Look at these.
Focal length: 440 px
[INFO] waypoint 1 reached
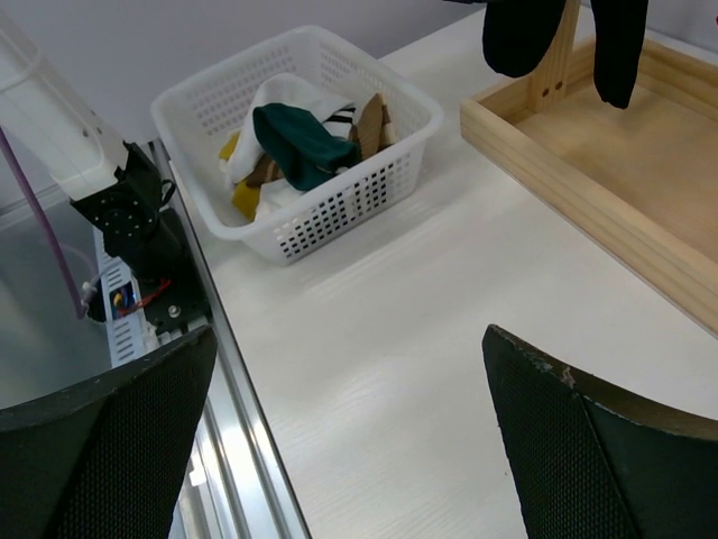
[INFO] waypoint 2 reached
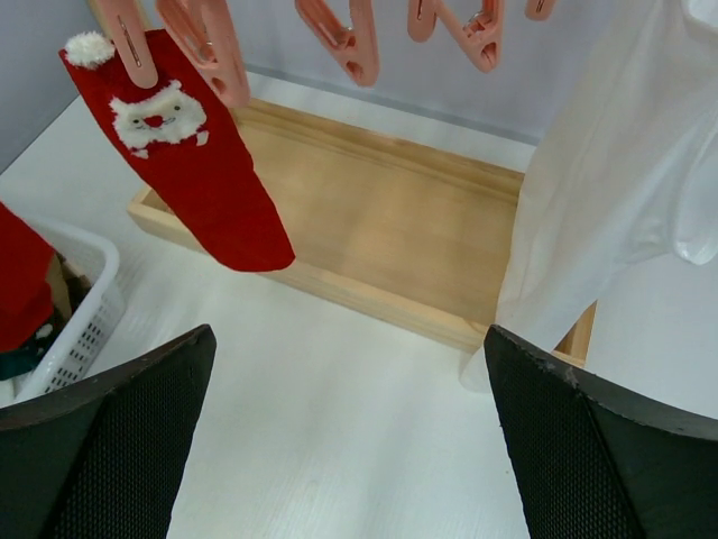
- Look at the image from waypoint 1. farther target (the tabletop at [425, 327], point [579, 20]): Point [579, 20].
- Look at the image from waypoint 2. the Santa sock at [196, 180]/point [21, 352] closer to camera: The Santa sock at [196, 180].
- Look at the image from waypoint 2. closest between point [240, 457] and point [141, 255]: Point [240, 457].
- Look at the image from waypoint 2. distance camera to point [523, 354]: 5 inches.
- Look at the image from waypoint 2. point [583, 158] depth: 14 inches.
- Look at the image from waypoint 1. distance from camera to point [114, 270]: 22 inches.
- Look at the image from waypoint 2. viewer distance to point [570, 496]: 4 inches.
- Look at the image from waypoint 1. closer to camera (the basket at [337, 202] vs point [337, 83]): The basket at [337, 202].
